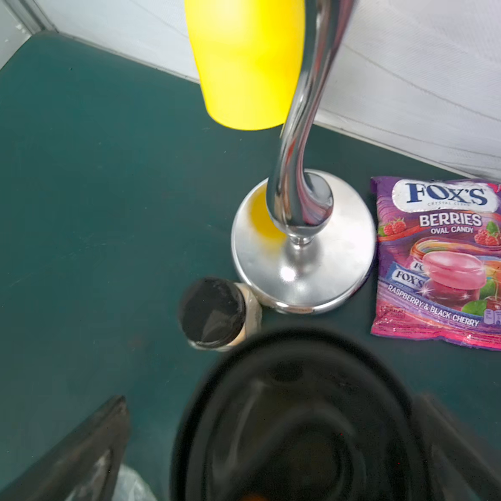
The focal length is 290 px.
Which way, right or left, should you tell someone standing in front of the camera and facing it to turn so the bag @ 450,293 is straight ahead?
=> Left
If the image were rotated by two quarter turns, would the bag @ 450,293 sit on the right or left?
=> Left
